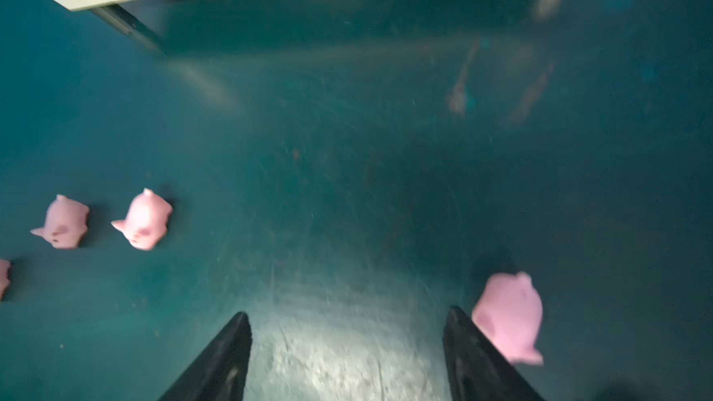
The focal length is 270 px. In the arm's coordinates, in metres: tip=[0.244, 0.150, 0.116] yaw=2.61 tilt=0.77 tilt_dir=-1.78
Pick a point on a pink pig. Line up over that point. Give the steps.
Pink pig: at (143, 228)
Spot straight below the gripper: (379, 288)
Gap right in the picture ≈ -0.202 m
Gap up in the picture ≈ 0.042 m
Picture right, in the arm's axes = (cos(yaw), sin(yaw)) = (cos(2.61), sin(2.61)) = (-0.862, 0.507)
Picture up, in the arm's axes = (-sin(yaw), cos(yaw)) = (-0.507, -0.862)
Move = gap right × picture right + gap up × picture up = -0.202 × (-0.862, 0.507) + 0.042 × (-0.507, -0.862) = (0.153, -0.139) m
Goal = tip + move = (0.244, 0.150) + (0.153, -0.139) = (0.397, 0.011) m
Distance to move = √(0.153² + (-0.139)²) = 0.207 m
Lined up to begin with (within 0.02 m)? 0.207 ≥ 0.02, so no
